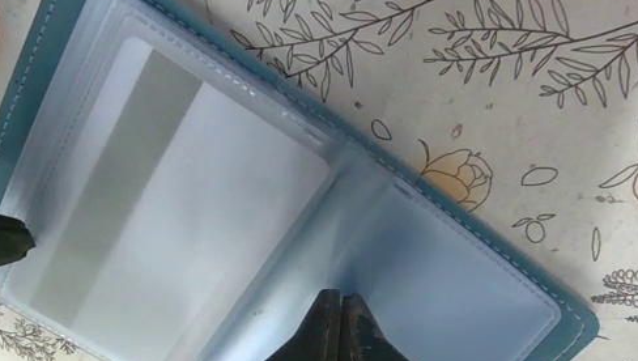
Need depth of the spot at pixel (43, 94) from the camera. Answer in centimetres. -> Approx. 16.0 cm.
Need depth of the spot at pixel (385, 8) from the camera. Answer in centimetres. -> Approx. 13.5 cm.
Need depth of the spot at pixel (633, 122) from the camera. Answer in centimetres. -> Approx. 12.5 cm.
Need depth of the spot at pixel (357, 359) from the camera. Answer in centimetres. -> Approx. 9.3 cm.
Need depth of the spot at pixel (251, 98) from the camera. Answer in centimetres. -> Approx. 13.9 cm.
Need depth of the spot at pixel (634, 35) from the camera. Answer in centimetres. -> Approx. 12.1 cm.
